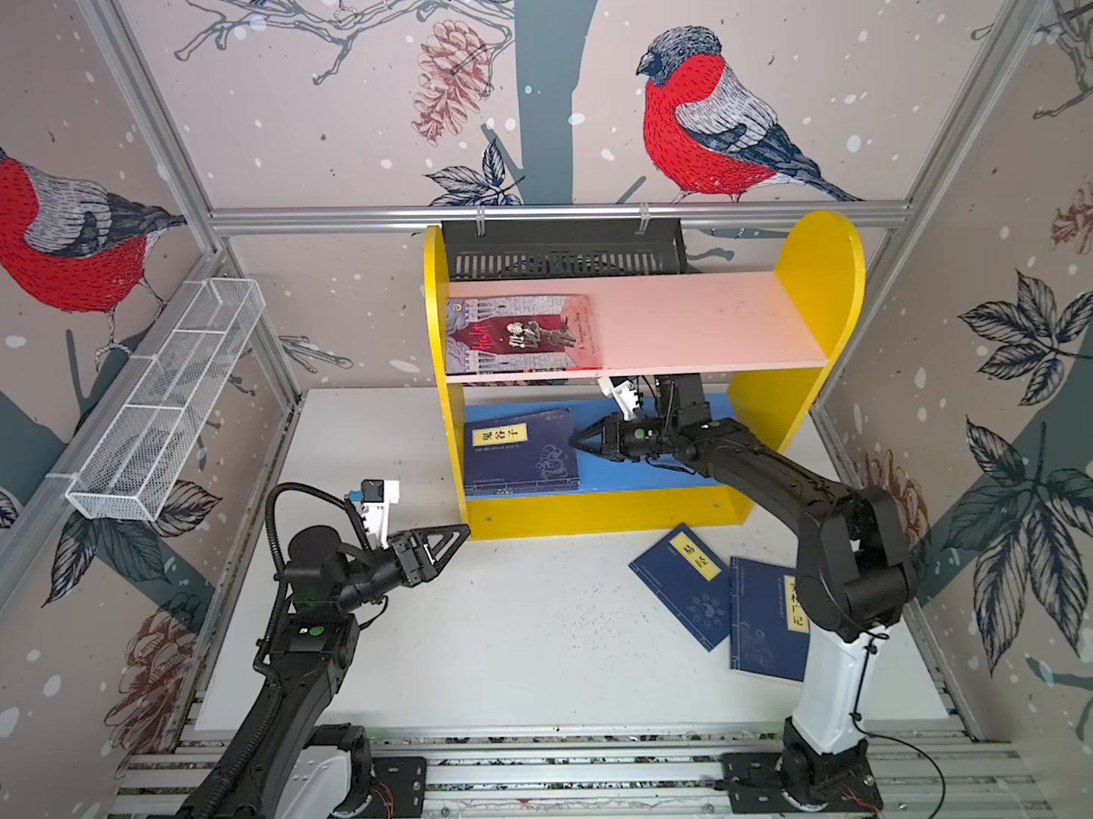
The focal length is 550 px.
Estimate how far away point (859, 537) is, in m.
0.575
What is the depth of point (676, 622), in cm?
89.6
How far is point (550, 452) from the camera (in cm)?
90.1
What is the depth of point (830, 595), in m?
0.525
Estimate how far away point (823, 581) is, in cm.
52.9
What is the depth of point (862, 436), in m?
1.121
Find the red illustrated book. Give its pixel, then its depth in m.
(535, 331), 0.724 m
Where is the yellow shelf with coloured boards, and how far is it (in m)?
(765, 346), 0.721 m
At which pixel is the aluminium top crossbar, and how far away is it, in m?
(836, 214), 0.678 m
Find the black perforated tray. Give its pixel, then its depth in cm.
(618, 248), 95.7 cm
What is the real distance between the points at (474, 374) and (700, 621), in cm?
54.8
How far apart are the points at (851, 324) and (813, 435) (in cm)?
55.2
